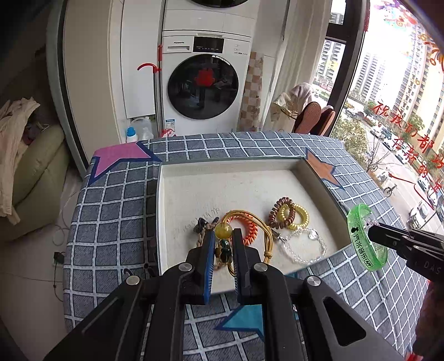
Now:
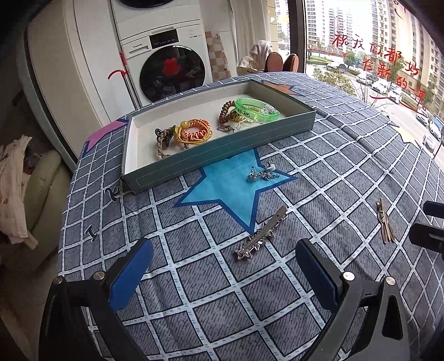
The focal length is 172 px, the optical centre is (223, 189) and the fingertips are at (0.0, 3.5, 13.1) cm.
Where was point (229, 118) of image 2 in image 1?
[281, 224]
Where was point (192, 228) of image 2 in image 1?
[231, 351]
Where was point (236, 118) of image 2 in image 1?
[288, 226]
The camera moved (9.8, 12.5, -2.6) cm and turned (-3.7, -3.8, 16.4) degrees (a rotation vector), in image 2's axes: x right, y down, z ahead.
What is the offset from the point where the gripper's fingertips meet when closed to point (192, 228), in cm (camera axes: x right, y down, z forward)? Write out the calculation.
In image 1: (231, 351)
Lens distortion: too large to triangulate
Depth by eye ≈ 16.3 cm
Right of the camera ≈ -3.1 cm
Down from the camera ≈ 3.7 cm
From the fingertips = (right, down, depth) − fingertips = (-3.1, 3.7, 16.3) − (0.0, 3.5, 13.1) = (-3.1, 0.2, 3.2) cm
Would the fingertips close on that exact spot? no
